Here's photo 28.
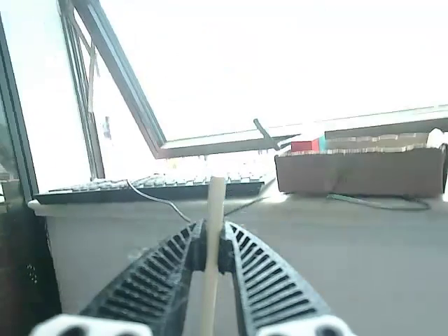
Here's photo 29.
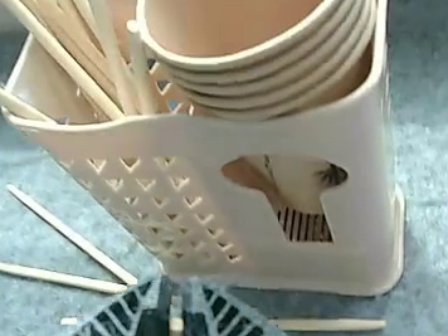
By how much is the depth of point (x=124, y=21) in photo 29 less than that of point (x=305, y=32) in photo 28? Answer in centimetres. 39.6
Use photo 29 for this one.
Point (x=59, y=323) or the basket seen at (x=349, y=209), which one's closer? basket seen at (x=349, y=209)
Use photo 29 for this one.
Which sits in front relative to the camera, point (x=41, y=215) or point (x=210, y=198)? point (x=210, y=198)
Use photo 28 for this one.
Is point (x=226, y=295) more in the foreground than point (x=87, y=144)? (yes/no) Yes.
